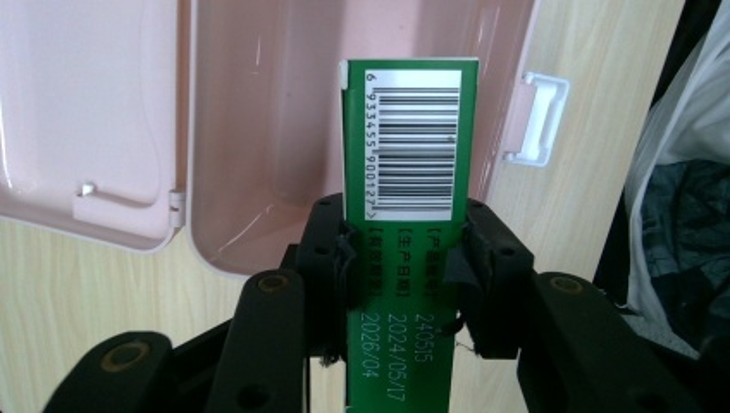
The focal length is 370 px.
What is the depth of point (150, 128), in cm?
22.6
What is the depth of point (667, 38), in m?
0.273
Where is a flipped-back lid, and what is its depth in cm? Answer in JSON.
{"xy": [88, 104], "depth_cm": 23.1}
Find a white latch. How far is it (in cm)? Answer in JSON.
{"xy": [536, 116], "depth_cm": 18.8}
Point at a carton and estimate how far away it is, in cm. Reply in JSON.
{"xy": [405, 164], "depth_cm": 8.8}
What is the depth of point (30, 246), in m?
0.364
